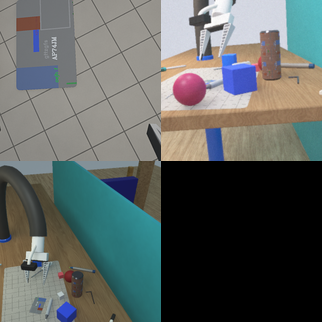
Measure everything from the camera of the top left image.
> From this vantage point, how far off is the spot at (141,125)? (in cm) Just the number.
15.7
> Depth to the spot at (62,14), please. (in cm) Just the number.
17.4
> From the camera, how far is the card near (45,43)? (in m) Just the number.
0.172
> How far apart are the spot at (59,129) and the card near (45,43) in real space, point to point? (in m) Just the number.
0.077
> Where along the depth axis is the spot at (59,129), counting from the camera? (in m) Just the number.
0.162
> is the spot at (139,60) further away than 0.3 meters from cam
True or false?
False.
